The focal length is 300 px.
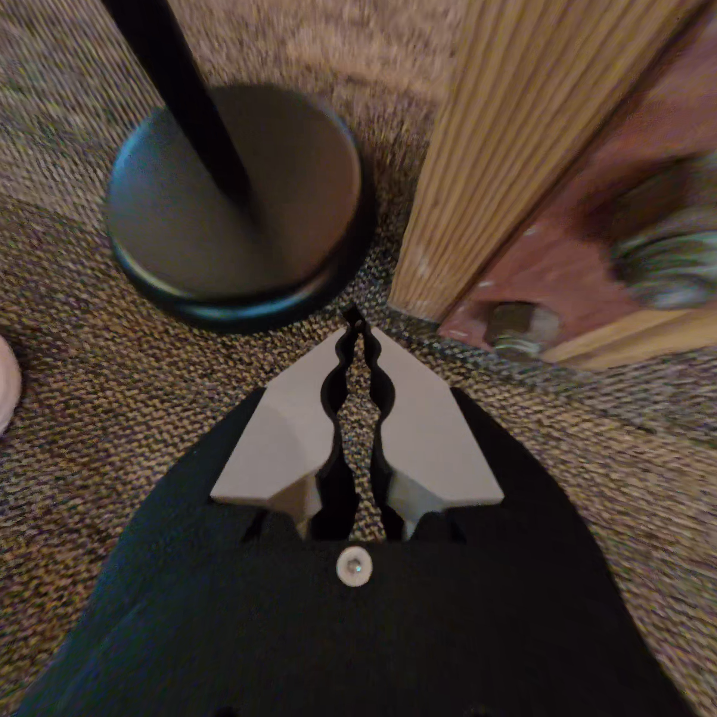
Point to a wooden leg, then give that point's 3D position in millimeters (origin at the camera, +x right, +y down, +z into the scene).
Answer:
(504, 155), at (53, -74, 110)

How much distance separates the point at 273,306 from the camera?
9.78 inches

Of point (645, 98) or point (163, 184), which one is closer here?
point (645, 98)

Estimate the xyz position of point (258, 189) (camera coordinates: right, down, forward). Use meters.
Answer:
(-0.087, -0.146, 0.260)

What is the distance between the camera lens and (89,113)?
1.015 feet

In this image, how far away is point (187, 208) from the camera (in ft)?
0.84

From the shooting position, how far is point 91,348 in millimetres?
263

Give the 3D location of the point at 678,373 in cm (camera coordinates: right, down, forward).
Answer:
(27.7, 1.3, 26.0)

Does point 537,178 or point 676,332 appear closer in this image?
point 537,178

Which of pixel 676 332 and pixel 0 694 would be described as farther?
pixel 0 694

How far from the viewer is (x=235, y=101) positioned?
277mm

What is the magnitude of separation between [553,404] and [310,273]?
0.23 meters

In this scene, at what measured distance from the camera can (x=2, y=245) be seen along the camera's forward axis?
0.28 m

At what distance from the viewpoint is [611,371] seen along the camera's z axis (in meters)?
0.26

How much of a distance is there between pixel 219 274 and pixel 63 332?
15.5cm

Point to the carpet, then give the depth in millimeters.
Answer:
(97, 388), 256 millimeters

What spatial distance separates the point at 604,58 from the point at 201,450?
0.14 metres

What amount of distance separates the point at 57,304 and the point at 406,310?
1.027 feet

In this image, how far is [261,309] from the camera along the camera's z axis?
24.8cm
